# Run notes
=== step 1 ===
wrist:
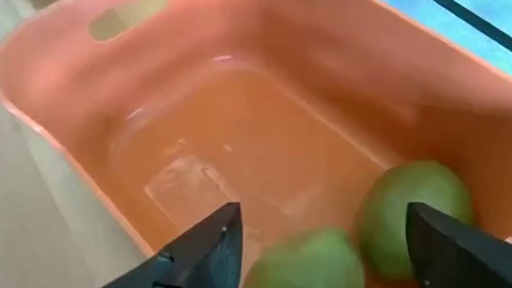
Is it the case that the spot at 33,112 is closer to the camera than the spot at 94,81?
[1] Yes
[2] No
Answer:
[1]
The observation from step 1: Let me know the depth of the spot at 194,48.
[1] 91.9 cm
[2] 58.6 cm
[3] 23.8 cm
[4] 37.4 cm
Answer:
[3]
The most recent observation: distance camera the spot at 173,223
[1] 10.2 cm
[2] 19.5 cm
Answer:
[2]
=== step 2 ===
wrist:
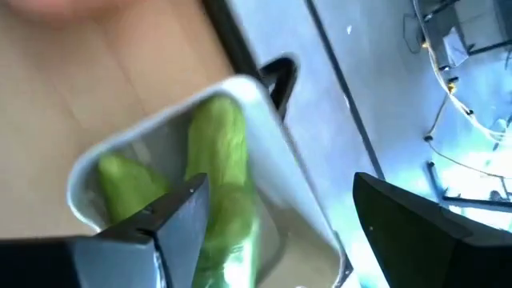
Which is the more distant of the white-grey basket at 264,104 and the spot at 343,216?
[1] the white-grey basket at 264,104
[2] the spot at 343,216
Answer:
[2]
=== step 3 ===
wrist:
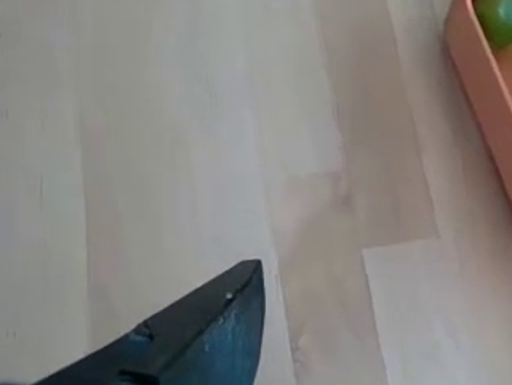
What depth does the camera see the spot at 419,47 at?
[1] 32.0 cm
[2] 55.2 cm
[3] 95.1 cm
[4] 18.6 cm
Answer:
[1]
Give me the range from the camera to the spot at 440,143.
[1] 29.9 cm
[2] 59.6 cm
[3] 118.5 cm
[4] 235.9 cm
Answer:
[1]
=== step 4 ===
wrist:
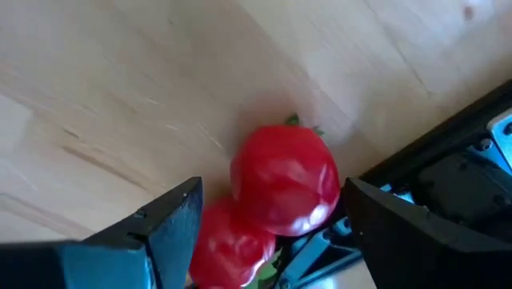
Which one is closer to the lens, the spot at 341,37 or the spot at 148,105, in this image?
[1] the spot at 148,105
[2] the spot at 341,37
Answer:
[2]
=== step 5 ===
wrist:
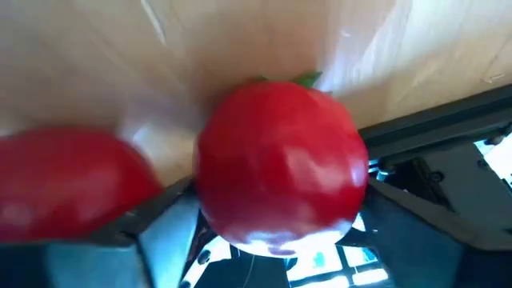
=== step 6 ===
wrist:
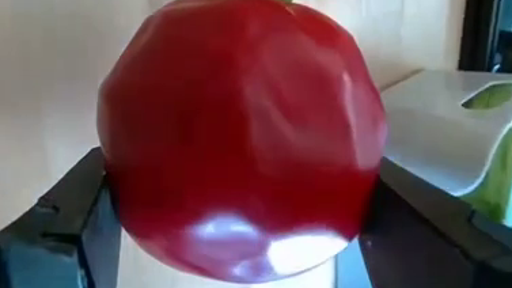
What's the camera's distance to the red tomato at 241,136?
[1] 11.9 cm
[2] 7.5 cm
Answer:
[2]
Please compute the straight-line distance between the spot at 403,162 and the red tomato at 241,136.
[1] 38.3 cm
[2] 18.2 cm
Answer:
[2]
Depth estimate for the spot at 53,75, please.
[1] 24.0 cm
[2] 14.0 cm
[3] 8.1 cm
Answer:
[2]
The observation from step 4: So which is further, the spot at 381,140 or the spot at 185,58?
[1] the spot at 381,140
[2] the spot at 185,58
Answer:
[1]
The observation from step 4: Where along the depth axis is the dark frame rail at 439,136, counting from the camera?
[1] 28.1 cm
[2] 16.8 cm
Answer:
[2]
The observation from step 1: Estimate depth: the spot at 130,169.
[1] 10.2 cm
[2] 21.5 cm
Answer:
[2]
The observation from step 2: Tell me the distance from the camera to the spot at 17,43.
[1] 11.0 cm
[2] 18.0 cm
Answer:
[2]
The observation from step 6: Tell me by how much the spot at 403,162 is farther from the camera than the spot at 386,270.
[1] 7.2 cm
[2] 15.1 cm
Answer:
[2]
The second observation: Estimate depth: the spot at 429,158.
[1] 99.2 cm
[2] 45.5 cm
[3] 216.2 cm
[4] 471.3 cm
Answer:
[3]
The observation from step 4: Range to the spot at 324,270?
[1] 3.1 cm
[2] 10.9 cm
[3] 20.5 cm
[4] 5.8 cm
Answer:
[3]
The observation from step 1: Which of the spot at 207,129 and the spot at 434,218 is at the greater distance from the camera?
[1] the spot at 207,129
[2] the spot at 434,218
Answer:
[1]
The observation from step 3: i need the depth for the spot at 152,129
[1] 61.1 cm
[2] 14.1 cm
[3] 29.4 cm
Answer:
[3]
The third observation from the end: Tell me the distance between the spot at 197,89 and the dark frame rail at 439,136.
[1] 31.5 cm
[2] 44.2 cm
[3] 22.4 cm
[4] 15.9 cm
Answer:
[4]
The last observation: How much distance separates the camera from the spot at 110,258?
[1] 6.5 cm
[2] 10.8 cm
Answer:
[1]
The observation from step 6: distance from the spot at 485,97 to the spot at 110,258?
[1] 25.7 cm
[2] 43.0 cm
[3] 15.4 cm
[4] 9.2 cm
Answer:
[1]
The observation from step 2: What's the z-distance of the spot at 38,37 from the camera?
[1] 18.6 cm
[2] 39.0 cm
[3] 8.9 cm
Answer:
[1]
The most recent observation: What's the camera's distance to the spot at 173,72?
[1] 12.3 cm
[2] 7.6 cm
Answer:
[2]
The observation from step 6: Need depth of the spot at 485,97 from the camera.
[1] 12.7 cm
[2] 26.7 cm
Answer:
[2]
